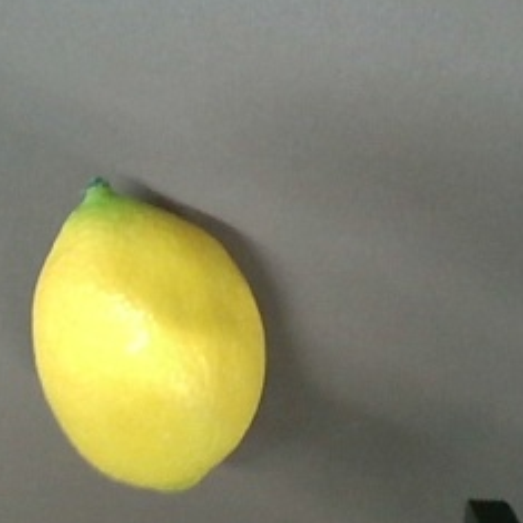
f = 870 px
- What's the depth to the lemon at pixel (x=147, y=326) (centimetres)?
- roughly 22.8 centimetres
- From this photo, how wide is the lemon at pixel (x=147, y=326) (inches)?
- roughly 2.7 inches
